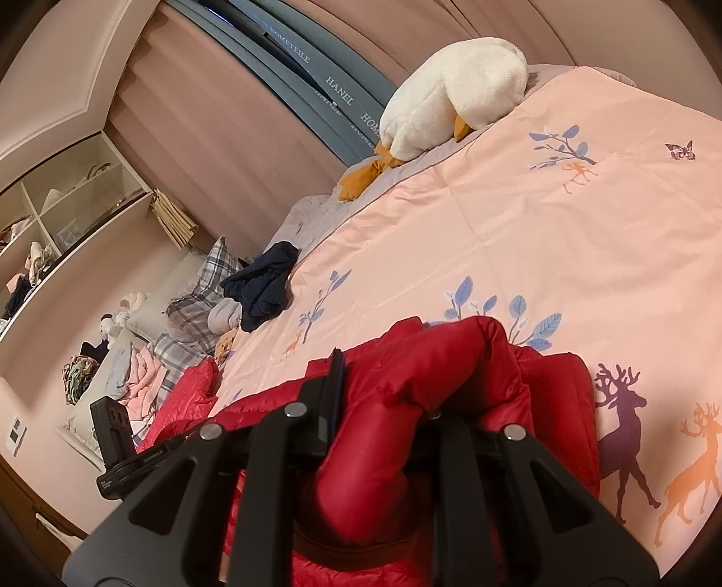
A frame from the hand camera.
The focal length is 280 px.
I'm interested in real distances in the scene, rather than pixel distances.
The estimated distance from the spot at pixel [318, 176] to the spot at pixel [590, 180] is 1287mm.
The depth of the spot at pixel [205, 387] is 723mm.
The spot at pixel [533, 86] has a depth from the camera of 411mm.
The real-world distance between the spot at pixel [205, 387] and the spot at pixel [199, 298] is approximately 557mm.
